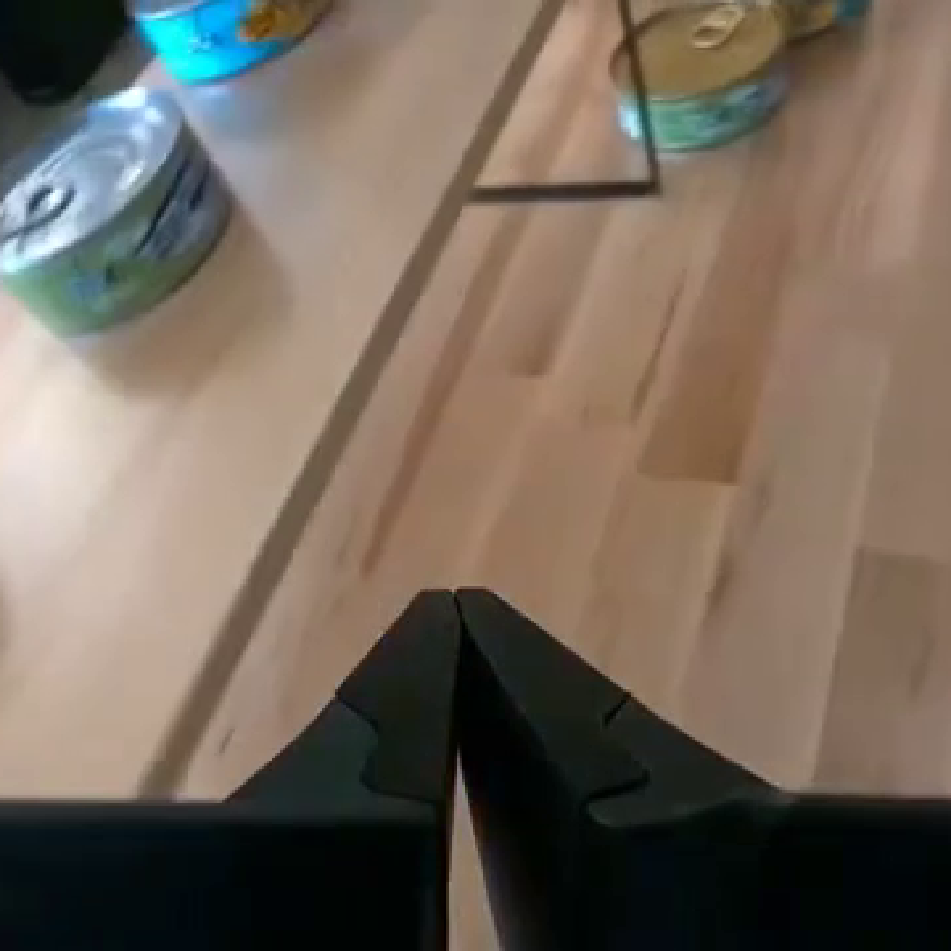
Input: If the robot pushed the gold-lidded can near x=709, y=48 sideways toward the silver-lidded can near x=104, y=215, would it push to the left or right, as seen by the camera?
Output: left
Input: Gust hitting the gold-lidded can near x=709, y=48 on its centre-facing side: would it move left or right in the photo?
Output: right
Input: Which way should I slide the crop box to centre the silver-lidded can near x=104, y=215, right or left?
Output: left
Input: If y increases upward from the bottom of the image, is the y of the gold-lidded can near x=709, y=48 minus the y of the silver-lidded can near x=104, y=215 positive or negative?
Output: positive
Input: Scanning the photo bottom row first and moving up, which gets encountered earlier, the gold-lidded can near x=709, y=48 or the silver-lidded can near x=104, y=215?
Output: the silver-lidded can
